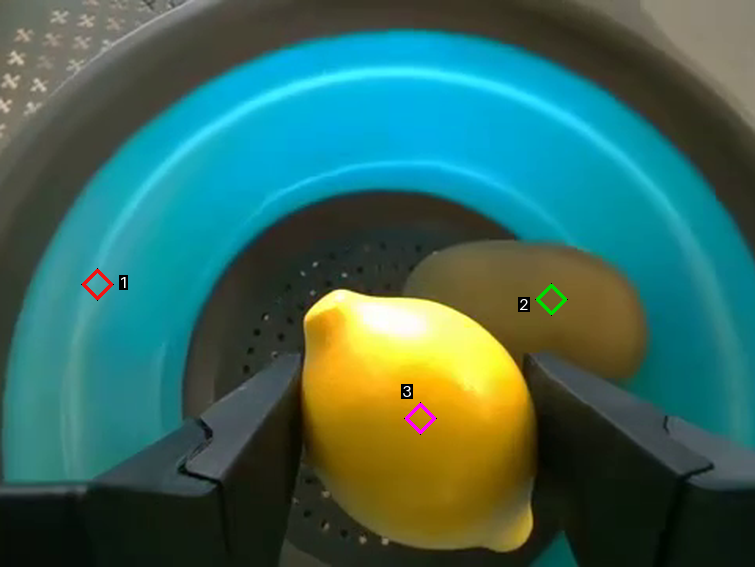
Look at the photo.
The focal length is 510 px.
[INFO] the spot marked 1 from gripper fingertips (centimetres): 8.1
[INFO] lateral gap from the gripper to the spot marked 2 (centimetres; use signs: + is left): -3.6
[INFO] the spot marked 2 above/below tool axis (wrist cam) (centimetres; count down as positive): -0.5
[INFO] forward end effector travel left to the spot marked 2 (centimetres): 2.9
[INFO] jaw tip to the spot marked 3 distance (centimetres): 2.5
